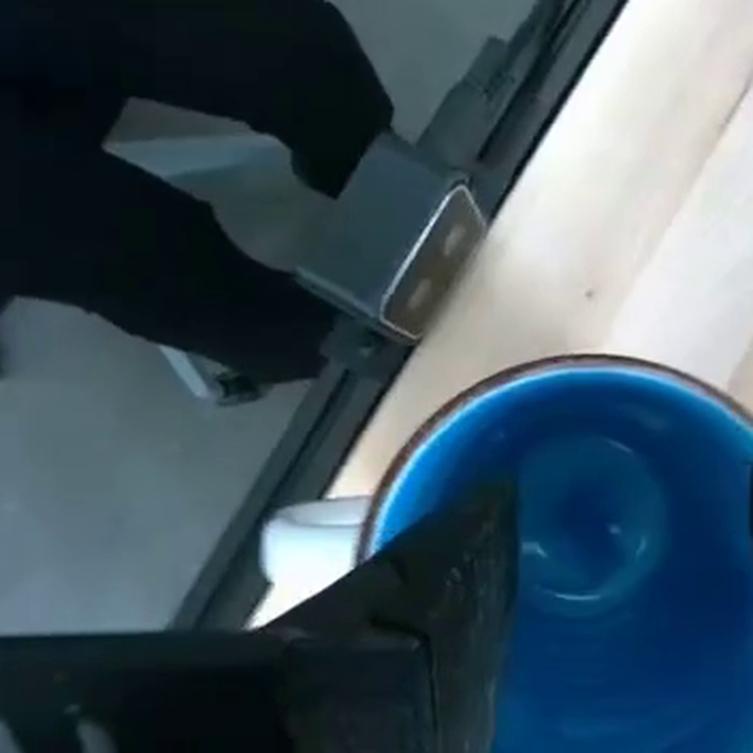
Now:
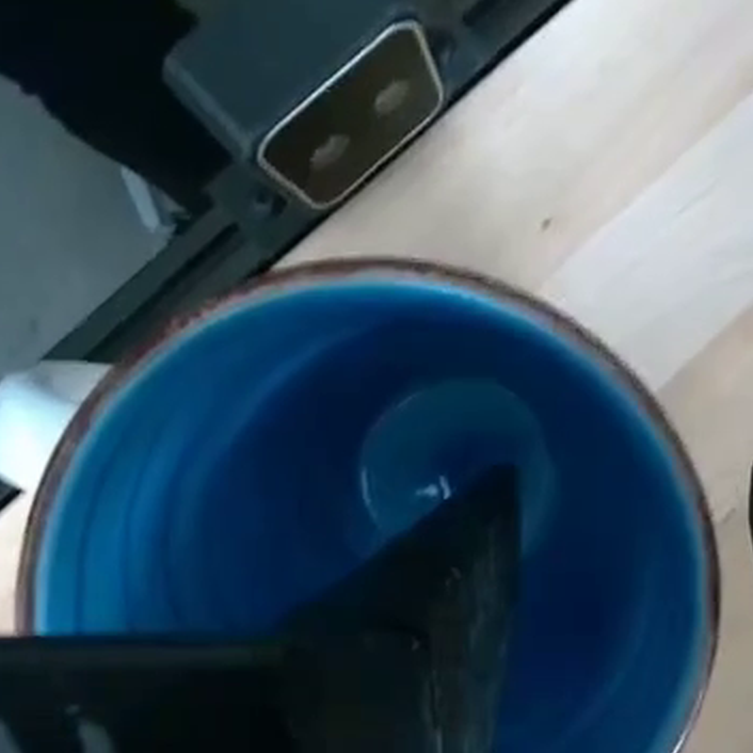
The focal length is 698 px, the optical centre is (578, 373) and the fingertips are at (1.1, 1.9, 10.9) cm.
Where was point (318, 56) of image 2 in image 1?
[404, 231]
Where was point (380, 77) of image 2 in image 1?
[444, 228]
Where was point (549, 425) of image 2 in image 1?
[644, 454]
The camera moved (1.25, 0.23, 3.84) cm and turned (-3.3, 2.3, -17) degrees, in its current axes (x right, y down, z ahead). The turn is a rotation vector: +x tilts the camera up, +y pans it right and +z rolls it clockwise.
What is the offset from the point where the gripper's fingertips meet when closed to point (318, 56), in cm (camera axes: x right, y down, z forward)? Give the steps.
Match in image 1: (404, 231)
Lens distortion: small
With the camera's turn undone = (404, 231) rotated by (3.3, -2.3, 17) degrees = (428, 137)
Shift in x = 428 - 318 = 110 px
Pixels from centre = 428 - 578 = -150 px
Depth = (focal length × move right - pixels from centre × move ahead) / shift = (698 × 1.25 - (-150) × 3.84) / 110 = (872.5 - (-576)) / 110 = 1448.5 / 110 = 13.2 cm
Right of the camera = (x - centre x) × depth / focal length = (318 - 578) × 13.2 / 698 = -4.9 cm
Down from the camera = (y - centre y) × depth / focal length = (56 - 373) × 13.2 / 698 = -6.0 cm
Offset = (right, down, depth) - fingertips = (-4.9, -6.0, 13.2) - (1.1, 1.9, 10.9) = (-6.0, -7.9, 2.3) cm
Between the fingers? no
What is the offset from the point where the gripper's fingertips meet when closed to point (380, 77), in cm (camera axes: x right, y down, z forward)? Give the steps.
Match in image 1: (444, 228)
Lens distortion: small
With the camera's turn undone = (444, 228) rotated by (3.3, -2.3, 17) degrees = (468, 147)
Shift in x = 468 - 380 = 88 px
Pixels from centre = 468 - 578 = -110 px
Depth = (focal length × move right - pixels from centre × move ahead) / shift = (698 × 1.25 - (-110) × 3.84) / 88 = (872.5 - (-422.4)) / 88 = 1294.9 / 88 = 14.7 cm
Right of the camera = (x - centre x) × depth / focal length = (380 - 578) × 14.7 / 698 = -4.2 cm
Down from the camera = (y - centre y) × depth / focal length = (77 - 373) × 14.7 / 698 = -6.2 cm
Offset = (right, down, depth) - fingertips = (-4.2, -6.2, 14.7) - (1.1, 1.9, 10.9) = (-5.3, -8.1, 3.8) cm
Between the fingers? no
